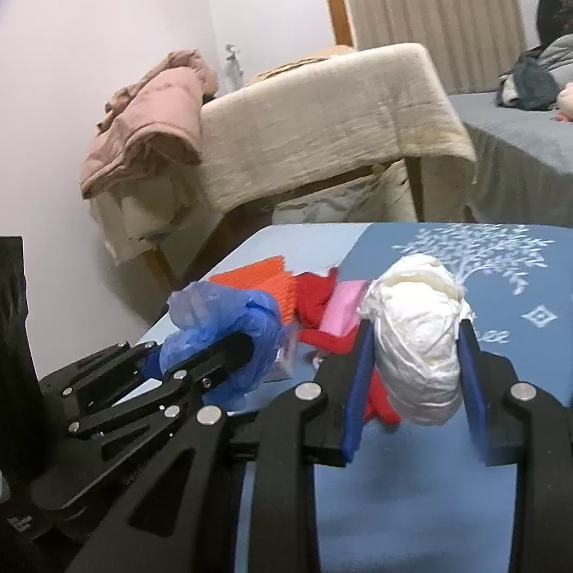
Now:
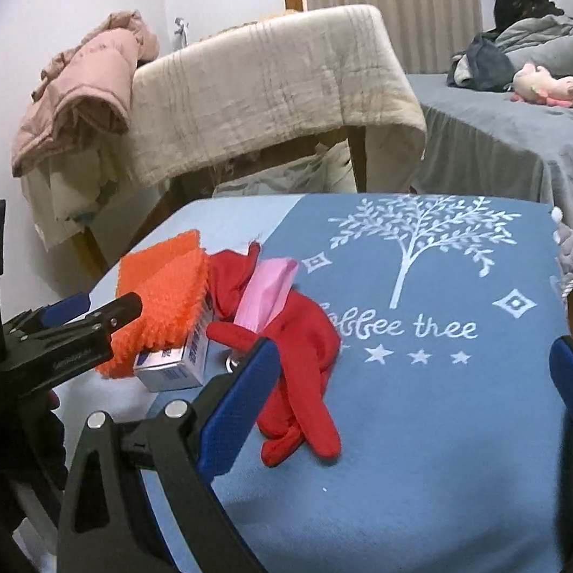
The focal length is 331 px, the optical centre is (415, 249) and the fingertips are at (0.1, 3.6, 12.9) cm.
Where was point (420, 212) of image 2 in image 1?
[469, 240]
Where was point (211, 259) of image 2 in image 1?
[296, 280]
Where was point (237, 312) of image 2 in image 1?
[322, 322]
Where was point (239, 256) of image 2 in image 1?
[320, 278]
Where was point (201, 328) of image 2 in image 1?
[292, 334]
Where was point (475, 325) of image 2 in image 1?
[508, 332]
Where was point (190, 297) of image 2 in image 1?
[283, 311]
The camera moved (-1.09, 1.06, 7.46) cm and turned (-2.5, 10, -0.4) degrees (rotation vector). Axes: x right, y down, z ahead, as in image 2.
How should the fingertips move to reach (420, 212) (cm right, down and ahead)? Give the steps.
Match in image 1: (469, 240)
Lens distortion: small
With the camera's turn undone = (469, 240) rotated by (2.5, -10, 0.4) degrees = (411, 226)
Parallax in y = 226 - 212 = 14 px
Pixels from centre = 226 - 249 = -23 px
Depth = (focal length × move down - pixels from centre × move ahead) / parallax = (331 × 1.06 - (-23) × 7.46) / 14 = (350.86 - (-171.58)) / 14 = 522.44 / 14 = 37.3 cm
Right of the camera = (x - centre x) × depth / focal length = (420 - 415) × 37.3 / 331 = 0.6 cm
Down from the camera = (y - centre y) × depth / focal length = (212 - 249) × 37.3 / 331 = -4.2 cm
From the fingertips = (right, down, depth) - fingertips = (0.6, -4.2, 37.3) - (0.1, 3.6, 12.9) = (0.5, -7.8, 24.4) cm
Is that point where the fingertips would close? no
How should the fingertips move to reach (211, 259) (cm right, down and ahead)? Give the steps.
Match in image 1: (296, 280)
Lens distortion: too large to triangulate
Depth by eye ≈ 28.4 cm
Right of the camera ≈ -20.4 cm
Down from the camera ≈ 1.0 cm
From the fingertips = (right, down, depth) - fingertips = (-20.4, 1.0, 28.4) - (0.1, 3.6, 12.9) = (-20.5, -2.6, 15.5) cm
Is that point where the fingertips would close? no
